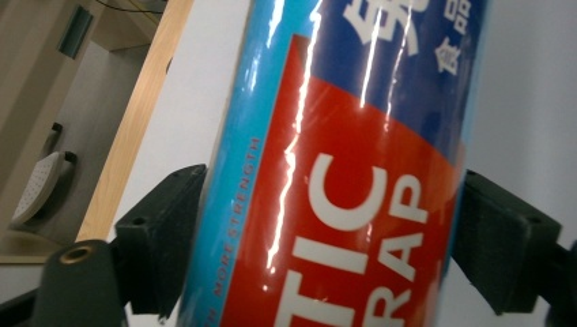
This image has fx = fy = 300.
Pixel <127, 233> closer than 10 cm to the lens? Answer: yes
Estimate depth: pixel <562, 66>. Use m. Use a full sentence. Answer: The distance between the lens and pixel <562, 66> is 0.184 m.
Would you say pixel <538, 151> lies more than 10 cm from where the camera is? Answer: yes
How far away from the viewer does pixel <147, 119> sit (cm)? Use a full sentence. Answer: Looking through the camera, pixel <147, 119> is about 39.5 cm away.
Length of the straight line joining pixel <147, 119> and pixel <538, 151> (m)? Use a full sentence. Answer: The distance separating pixel <147, 119> and pixel <538, 151> is roughly 0.407 m.
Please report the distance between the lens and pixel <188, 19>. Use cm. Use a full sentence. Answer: Along the camera's viewing axis, pixel <188, 19> is 39.1 cm out.
